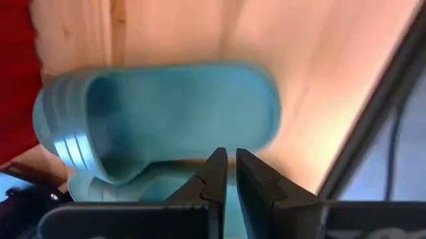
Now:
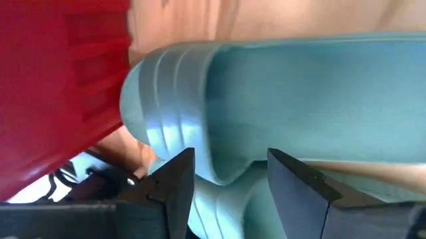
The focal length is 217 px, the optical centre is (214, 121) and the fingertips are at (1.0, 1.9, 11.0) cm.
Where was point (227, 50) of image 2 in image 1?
[107, 75]
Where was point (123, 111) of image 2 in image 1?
[36, 129]
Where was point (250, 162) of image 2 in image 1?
[147, 163]
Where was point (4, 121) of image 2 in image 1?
out of view
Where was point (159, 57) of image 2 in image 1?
[56, 82]
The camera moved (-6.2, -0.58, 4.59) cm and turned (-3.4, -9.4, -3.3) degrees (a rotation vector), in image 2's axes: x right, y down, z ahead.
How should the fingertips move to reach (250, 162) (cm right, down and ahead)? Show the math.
In image 1: (147, 163)
Lens distortion: small
Corrected for the turn = (147, 163) rotated by (3.4, 9.4, 3.3) degrees = (183, 146)
Shift in x = 183 − 250 = -67 px
Pixels from centre = 183 − 214 = -31 px
Depth = (focal length × move right − pixels from centre × move ahead) ÷ shift = (217 × (-6.2) − (-31) × 4.59) ÷ (-67) = (-1345.4 − (-142.29)) ÷ (-67) = -1203.11 ÷ (-67) = 18.0 cm
Right of the camera = (x − centre x) × depth ÷ focal length = (250 − 214) × 18.0 ÷ 217 = 3.0 cm
Down from the camera = (y − centre y) × depth ÷ focal length = (162 − 121) × 18.0 ÷ 217 = 3.4 cm
Offset = (right, down, depth) − fingertips = (3.0, 3.4, 18.0) − (1.0, 1.9, 11.0) = (2.0, 1.5, 7.0) cm
Between the fingers? no
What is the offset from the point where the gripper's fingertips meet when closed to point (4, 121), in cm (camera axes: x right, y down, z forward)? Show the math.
In image 1: out of view, so can't triangulate
Estimated depth ≈ 13.0 cm
Right of the camera ≈ -12.8 cm
Down from the camera ≈ 0.0 cm
Offset = (right, down, depth) − fingertips = (-12.8, 0.0, 13.0) − (1.0, 1.9, 11.0) = (-13.8, -1.9, 2.0) cm
Between the fingers? no
